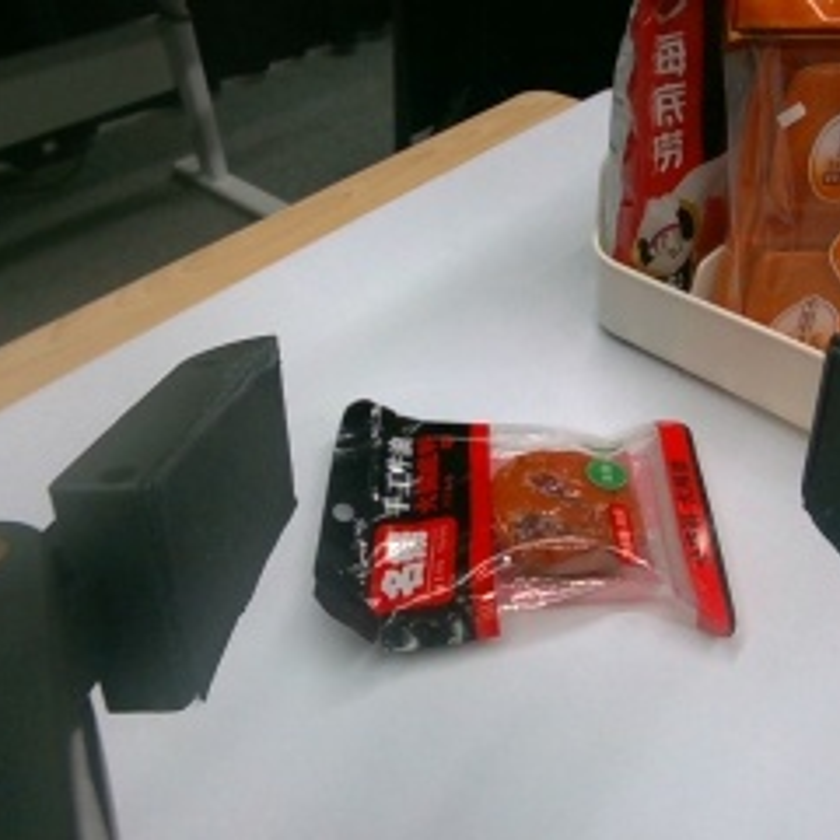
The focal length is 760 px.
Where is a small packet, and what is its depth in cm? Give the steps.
Pixel: (491, 519)
Opposite edges: (326, 521), (717, 551)
Span in pixels = √((717 − 326)² + (551 − 521)²) = 392 px
Physical span ≈ 15.1 cm
Depth = focal length × physical span / span in pixels = 760 × 15.1 / 392 = 29.3 cm
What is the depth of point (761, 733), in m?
0.253
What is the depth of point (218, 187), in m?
1.825
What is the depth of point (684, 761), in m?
0.245
